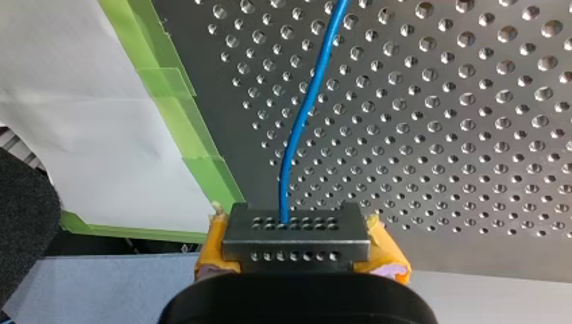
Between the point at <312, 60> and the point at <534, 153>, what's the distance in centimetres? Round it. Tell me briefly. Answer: It comes to 16 cm.
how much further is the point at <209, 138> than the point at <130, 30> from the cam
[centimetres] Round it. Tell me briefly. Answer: My estimate is 6 cm.
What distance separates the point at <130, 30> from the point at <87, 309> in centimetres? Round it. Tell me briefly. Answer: It comes to 46 cm.
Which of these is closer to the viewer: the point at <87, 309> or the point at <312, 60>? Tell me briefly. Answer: Closer: the point at <312, 60>
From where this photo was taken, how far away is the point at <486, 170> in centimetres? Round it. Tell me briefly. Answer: The camera is 29 cm from the point at <486, 170>.
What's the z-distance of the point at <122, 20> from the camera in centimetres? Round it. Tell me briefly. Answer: Maybe 28 cm.
